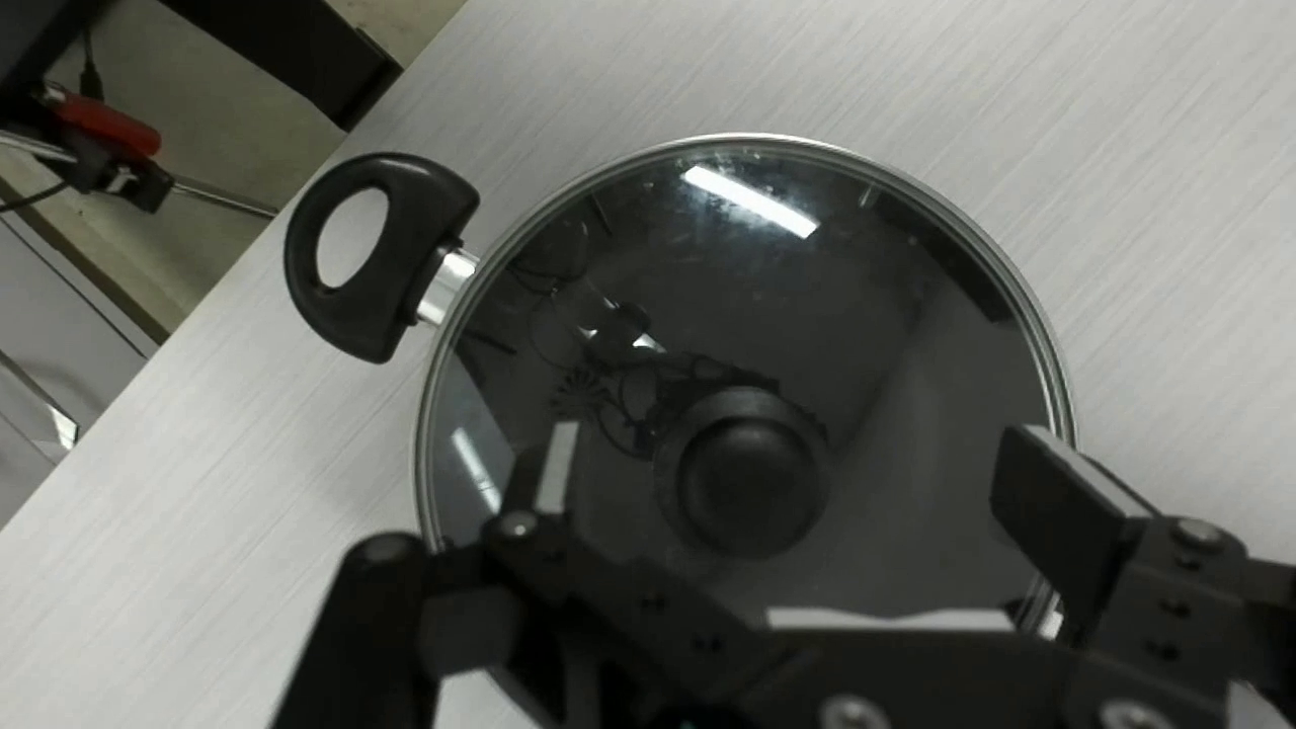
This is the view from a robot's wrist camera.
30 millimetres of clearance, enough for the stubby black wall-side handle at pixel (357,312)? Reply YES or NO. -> NO
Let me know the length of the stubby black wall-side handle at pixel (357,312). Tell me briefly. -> 79 millimetres or so.
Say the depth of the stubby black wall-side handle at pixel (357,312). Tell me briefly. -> The stubby black wall-side handle at pixel (357,312) sits about 292 millimetres away.
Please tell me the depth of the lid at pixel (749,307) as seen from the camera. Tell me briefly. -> The camera is 287 millimetres from the lid at pixel (749,307).
